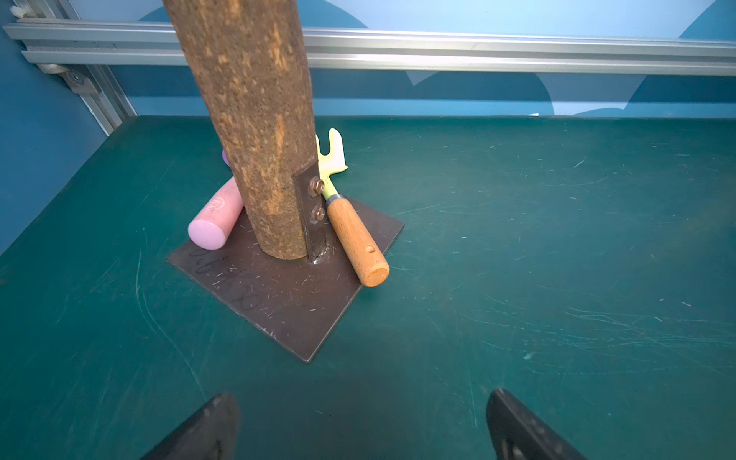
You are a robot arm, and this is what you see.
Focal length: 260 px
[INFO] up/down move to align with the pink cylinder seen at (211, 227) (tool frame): up by 0.5 in
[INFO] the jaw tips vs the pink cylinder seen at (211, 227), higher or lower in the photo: lower
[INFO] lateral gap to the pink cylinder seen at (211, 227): left by 4.3 in
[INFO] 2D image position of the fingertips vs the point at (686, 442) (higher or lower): higher
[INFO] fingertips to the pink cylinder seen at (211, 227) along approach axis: 4.1 in
